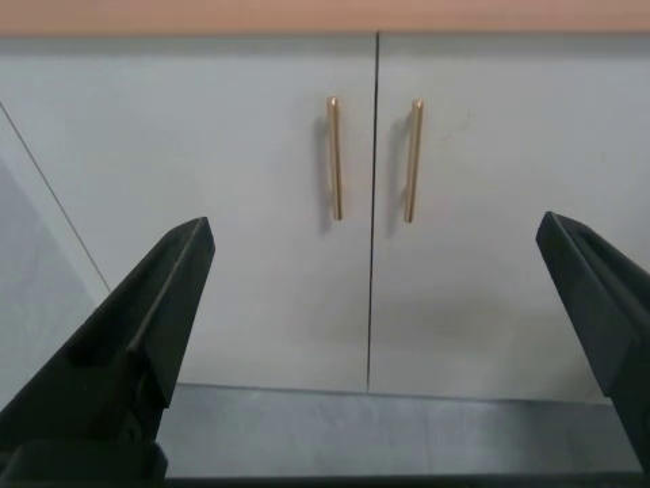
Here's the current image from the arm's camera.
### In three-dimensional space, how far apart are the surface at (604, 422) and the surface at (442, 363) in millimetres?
408 mm

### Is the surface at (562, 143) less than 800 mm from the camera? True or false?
true

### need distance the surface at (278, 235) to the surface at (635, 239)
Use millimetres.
approx 412 mm

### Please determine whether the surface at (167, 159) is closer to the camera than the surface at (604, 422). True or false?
true

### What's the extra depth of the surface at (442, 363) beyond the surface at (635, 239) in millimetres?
Looks like 200 mm.

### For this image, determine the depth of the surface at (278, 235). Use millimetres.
It's about 533 mm away.

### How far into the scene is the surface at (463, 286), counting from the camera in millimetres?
It's 560 mm away.

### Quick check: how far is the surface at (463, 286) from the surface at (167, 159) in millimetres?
I'd say 384 mm.

